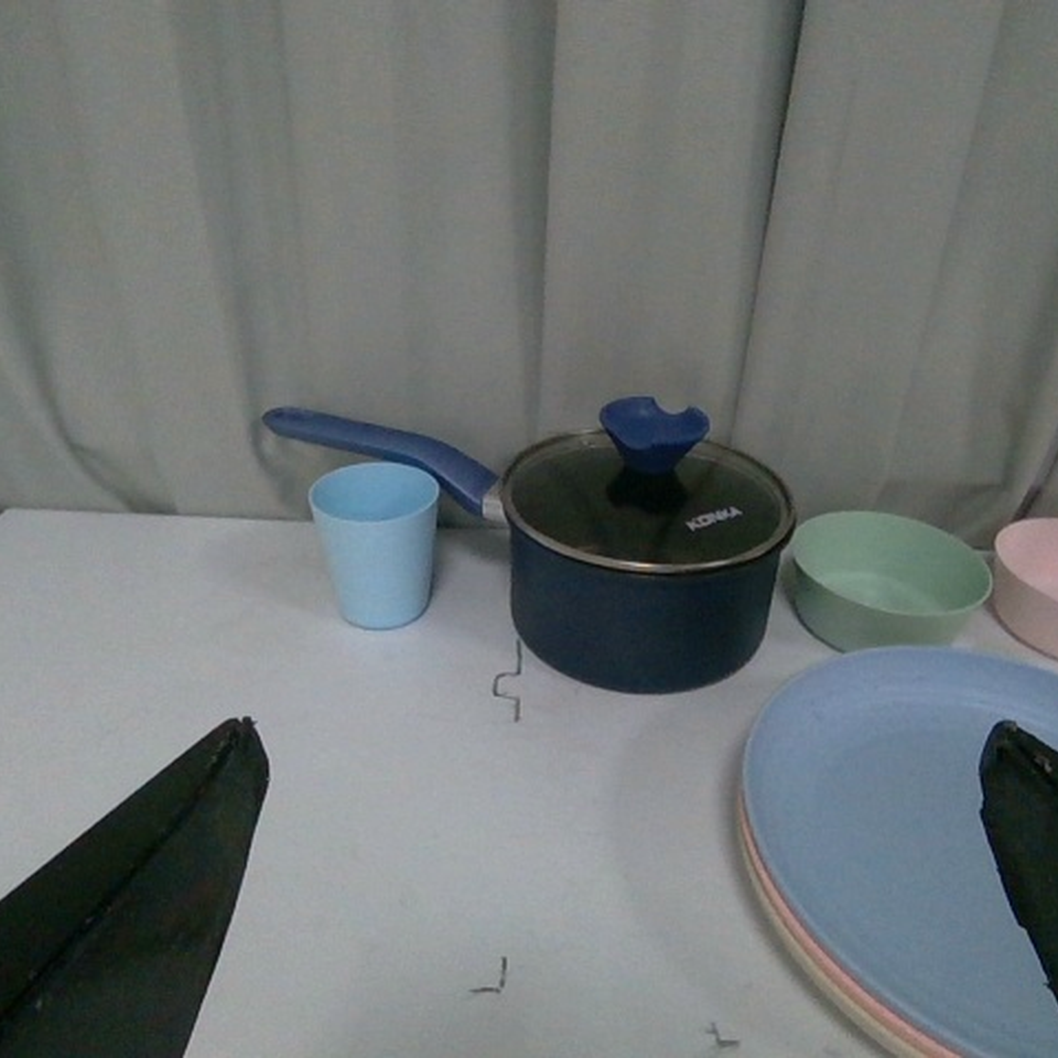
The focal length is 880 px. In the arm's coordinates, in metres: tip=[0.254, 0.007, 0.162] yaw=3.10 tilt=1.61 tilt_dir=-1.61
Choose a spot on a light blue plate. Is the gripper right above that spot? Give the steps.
Light blue plate: pixel (860, 781)
Going straight down, the gripper lands: below the picture
Offset right in the picture ≈ 0.166 m
Offset up in the picture ≈ 0.244 m
Picture right, in the arm's axes = (cos(yaw), sin(yaw)) = (cos(3.10), sin(3.10)) = (-0.999, 0.042)
Picture up, in the arm's axes = (-sin(yaw), cos(yaw)) = (-0.042, -0.999)
Move = offset right * picture right + offset up * picture up = 0.166 * (-0.999, 0.042) + 0.244 * (-0.042, -0.999) = (-0.176, -0.237) m
Target = tip + move = (0.254, 0.007) + (-0.176, -0.237) = (0.078, -0.230) m
Distance to move = sqrt((-0.176)^2 + (-0.237)^2) = 0.295 m
Lined up (within 0.02 m)? 0.295 >= 0.02, so no
